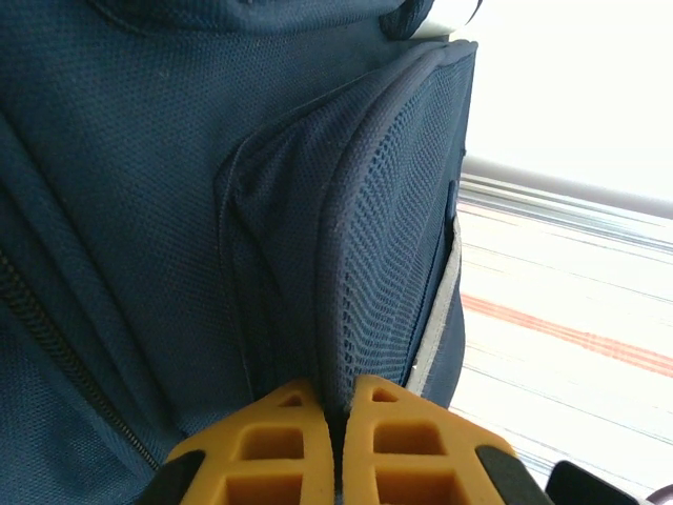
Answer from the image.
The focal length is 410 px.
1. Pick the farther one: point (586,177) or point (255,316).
point (586,177)
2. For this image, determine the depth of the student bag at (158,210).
8.2 cm
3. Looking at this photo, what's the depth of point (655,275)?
72.9 cm
